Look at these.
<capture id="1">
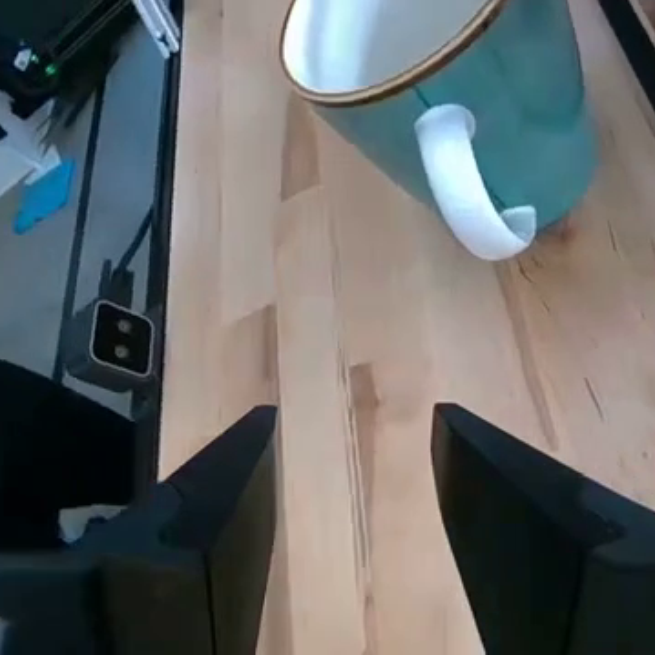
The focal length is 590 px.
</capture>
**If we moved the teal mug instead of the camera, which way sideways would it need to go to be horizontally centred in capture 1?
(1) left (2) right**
(1) left

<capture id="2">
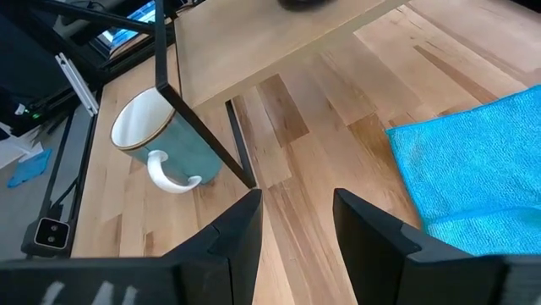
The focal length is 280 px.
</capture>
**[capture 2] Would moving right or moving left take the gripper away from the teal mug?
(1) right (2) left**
(1) right

